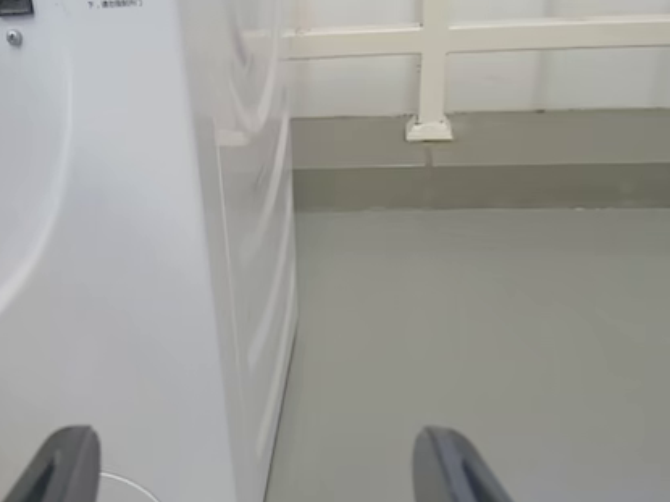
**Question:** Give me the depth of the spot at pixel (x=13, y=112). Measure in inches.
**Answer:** Approximately 17.2 inches

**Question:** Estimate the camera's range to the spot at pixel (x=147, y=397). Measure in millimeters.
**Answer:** Approximately 510 millimeters

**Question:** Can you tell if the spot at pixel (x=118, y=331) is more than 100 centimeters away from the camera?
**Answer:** No

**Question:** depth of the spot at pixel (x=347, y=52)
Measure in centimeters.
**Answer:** Approximately 119.9 centimeters

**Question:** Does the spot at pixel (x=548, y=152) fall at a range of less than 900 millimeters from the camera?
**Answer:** No

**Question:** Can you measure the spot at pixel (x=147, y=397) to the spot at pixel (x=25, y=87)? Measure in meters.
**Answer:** Approximately 0.209 meters

